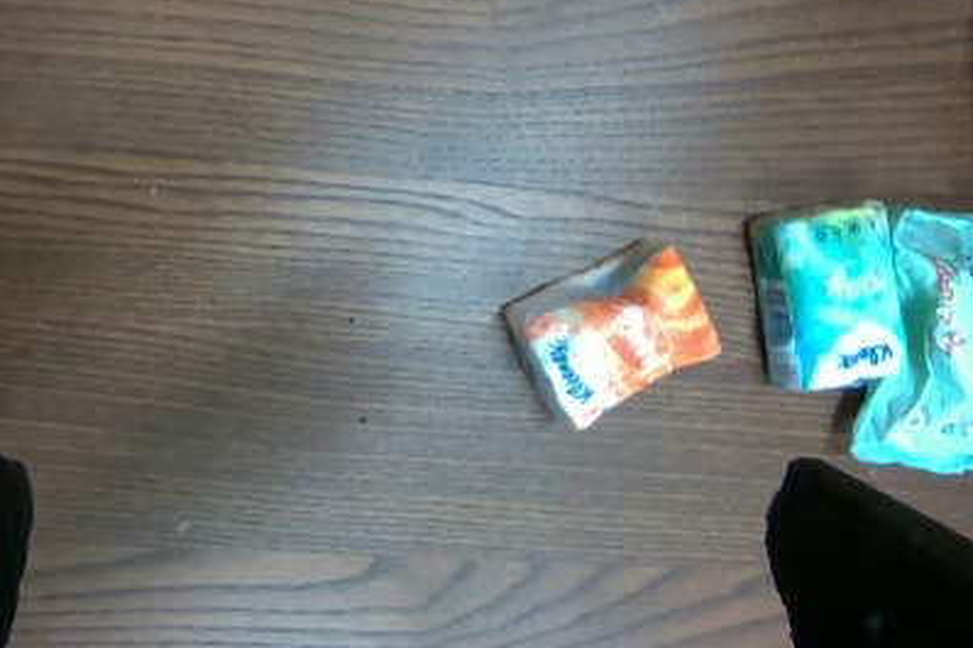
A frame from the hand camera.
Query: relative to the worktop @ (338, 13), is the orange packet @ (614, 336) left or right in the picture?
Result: right
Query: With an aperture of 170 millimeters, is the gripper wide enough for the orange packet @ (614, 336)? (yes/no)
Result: yes
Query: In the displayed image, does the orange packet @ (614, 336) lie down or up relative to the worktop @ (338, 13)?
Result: down
